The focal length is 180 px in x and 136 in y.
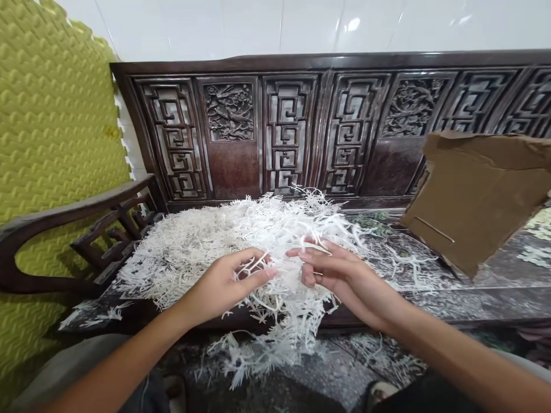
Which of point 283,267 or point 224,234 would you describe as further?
point 224,234

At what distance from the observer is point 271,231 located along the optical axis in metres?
0.531

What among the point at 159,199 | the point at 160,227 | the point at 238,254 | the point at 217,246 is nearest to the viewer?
the point at 238,254

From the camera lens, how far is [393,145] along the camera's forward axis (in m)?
0.693

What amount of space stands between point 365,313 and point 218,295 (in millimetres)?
163

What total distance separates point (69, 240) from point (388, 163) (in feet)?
3.432

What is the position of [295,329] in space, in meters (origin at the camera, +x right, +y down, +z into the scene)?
(0.027, 0.235, 0.263)

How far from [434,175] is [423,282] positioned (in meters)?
0.384

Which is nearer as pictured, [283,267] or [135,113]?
[283,267]

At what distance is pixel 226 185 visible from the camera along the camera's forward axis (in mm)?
674

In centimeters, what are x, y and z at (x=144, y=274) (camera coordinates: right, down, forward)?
(-33.5, 23.1, 41.4)

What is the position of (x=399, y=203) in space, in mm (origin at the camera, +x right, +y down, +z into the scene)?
(515, -19, 843)

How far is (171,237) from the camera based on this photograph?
1.766 feet

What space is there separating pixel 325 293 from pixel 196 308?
7.91 inches

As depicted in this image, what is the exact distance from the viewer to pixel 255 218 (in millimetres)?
579

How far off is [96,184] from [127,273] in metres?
0.351

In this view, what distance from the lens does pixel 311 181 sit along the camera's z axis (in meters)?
0.717

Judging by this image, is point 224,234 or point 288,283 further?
point 224,234

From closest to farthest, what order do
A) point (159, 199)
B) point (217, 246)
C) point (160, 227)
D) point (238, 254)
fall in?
point (238, 254), point (217, 246), point (160, 227), point (159, 199)

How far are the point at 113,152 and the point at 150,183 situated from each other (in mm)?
168

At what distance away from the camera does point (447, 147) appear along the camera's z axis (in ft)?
1.687

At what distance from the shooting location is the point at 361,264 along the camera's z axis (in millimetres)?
212

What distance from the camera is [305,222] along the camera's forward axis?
597mm
